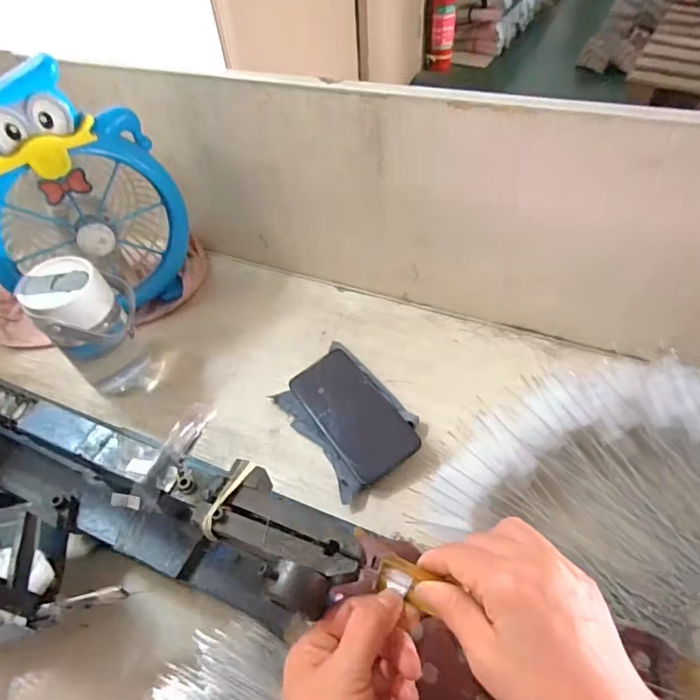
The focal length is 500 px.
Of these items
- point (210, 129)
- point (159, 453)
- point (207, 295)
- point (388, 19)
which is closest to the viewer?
point (159, 453)

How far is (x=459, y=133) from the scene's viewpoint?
1.574 ft

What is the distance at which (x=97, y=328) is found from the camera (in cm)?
53.2

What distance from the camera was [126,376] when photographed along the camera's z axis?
2.048 ft

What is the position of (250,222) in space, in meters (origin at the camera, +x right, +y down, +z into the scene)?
(-0.139, -0.179, 0.695)

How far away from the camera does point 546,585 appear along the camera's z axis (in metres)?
0.240

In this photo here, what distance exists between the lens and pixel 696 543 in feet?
1.436

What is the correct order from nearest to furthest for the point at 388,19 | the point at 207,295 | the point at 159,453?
the point at 159,453 < the point at 207,295 < the point at 388,19

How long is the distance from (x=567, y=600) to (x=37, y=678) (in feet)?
1.480

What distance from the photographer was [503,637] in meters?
0.238

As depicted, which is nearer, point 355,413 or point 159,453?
point 159,453

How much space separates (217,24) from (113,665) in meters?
1.565

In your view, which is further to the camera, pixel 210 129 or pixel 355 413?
pixel 210 129

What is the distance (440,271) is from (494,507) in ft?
0.954

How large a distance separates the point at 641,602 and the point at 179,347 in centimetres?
56.1

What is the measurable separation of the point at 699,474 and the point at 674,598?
11.5cm

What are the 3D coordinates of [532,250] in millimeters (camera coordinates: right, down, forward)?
(203, -111, 552)

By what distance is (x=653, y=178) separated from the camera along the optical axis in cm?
43.6

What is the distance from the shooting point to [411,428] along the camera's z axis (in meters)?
0.519

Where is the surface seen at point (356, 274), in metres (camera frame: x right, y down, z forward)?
(0.009, -0.103, 0.679)

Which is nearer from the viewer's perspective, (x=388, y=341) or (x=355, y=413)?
(x=355, y=413)

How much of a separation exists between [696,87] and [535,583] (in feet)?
9.227

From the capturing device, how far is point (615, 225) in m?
0.489
